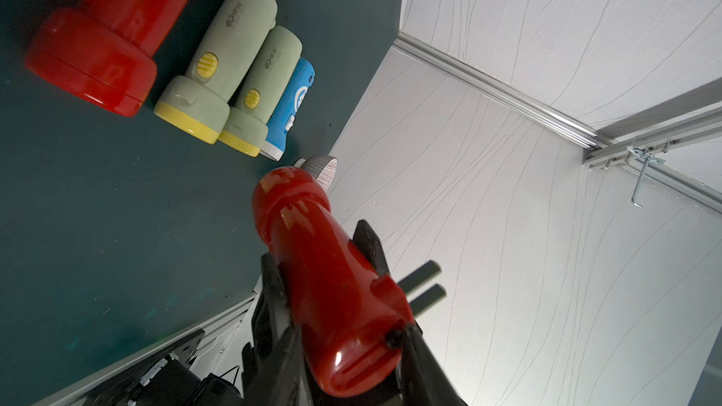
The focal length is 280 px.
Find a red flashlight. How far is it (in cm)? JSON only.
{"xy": [348, 305], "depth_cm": 9.2}
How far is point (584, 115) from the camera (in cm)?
65.1
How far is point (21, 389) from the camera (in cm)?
22.8
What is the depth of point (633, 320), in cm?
63.5
